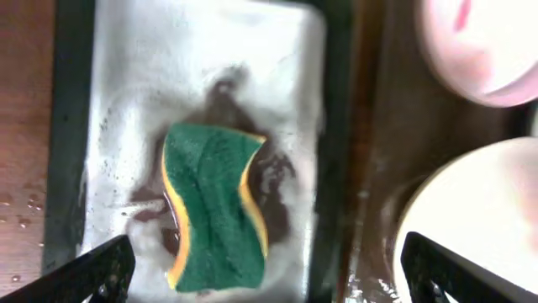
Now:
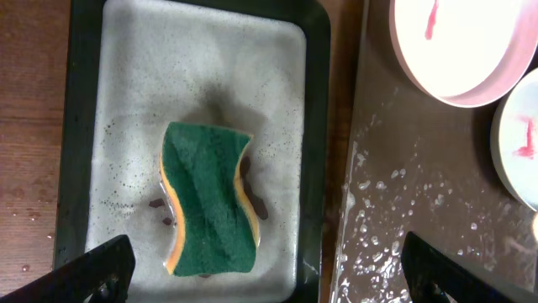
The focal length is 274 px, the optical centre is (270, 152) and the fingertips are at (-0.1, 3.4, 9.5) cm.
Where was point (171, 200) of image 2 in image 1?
[174, 208]
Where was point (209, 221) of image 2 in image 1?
[215, 232]
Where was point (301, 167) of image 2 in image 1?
[316, 174]
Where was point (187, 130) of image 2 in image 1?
[192, 132]
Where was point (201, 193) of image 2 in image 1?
[206, 200]
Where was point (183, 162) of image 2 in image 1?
[187, 167]
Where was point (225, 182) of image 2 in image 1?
[232, 190]
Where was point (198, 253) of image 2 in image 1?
[203, 267]
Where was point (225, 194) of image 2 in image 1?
[231, 204]
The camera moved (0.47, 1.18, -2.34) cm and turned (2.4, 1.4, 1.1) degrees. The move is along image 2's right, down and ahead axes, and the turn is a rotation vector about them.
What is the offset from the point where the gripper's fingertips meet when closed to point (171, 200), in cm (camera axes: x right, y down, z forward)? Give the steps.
Match in image 1: (174, 208)
Lens distortion: small
Without the rotation = (174, 208) rotated by (-2.4, -1.4, -1.1) degrees = (167, 223)
Disparity in y = 223 - 200 = 23 px
Pixels from centre = 223 - 152 = 71 px
Depth = (focal length × move down - pixels from centre × move ahead) / disparity = (274 × 1.18 - 71 × (-2.34)) / 23 = (323.32 - (-166.14)) / 23 = 489.46 / 23 = 21.3 cm
Right of the camera = (x - centre x) × depth / focal length = (171 - 270) × 21.3 / 274 = -7.7 cm
Down from the camera = (y - centre y) × depth / focal length = (200 - 152) × 21.3 / 274 = 3.7 cm
Offset = (right, down, depth) - fingertips = (-7.7, 3.7, 21.3) - (-0.1, 3.4, 9.5) = (-7.6, 0.3, 11.8) cm
Between the fingers? no
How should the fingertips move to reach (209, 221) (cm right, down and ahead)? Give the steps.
Match in image 1: (215, 232)
Lens distortion: small
Without the rotation = (215, 232) rotated by (-2.4, -1.4, -1.1) degrees = (209, 246)
Disparity in y = 246 - 221 = 25 px
Pixels from centre = 246 - 152 = 94 px
Depth = (focal length × move down - pixels from centre × move ahead) / disparity = (274 × 1.18 - 94 × (-2.34)) / 25 = (323.32 - (-219.96)) / 25 = 543.28 / 25 = 21.7 cm
Right of the camera = (x - centre x) × depth / focal length = (209 - 270) × 21.7 / 274 = -4.8 cm
Down from the camera = (y - centre y) × depth / focal length = (221 - 152) × 21.7 / 274 = 5.5 cm
Offset = (right, down, depth) - fingertips = (-4.8, 5.5, 21.7) - (-0.1, 3.4, 9.5) = (-4.7, 2.1, 12.2) cm
Between the fingers? no
